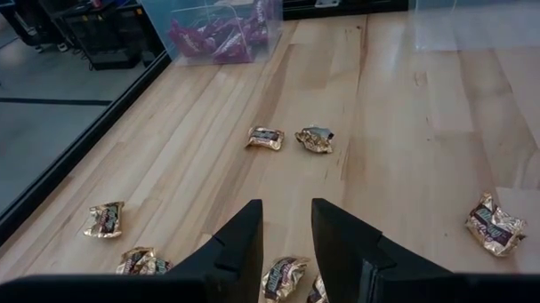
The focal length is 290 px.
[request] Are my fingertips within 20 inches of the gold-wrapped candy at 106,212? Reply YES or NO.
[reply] YES
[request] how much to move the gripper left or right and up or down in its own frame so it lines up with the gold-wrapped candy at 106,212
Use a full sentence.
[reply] The sideways and vertical offset from the gripper's axis to the gold-wrapped candy at 106,212 is 7.2 inches left and 4.3 inches down.
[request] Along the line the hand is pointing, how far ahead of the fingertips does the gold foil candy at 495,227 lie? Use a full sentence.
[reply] The approach-axis offset between the TCP and the gold foil candy at 495,227 is 4.2 inches.
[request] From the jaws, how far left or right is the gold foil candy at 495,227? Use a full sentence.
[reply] The off-center distance of the gold foil candy at 495,227 from the gripper centerline is 7.3 inches right.
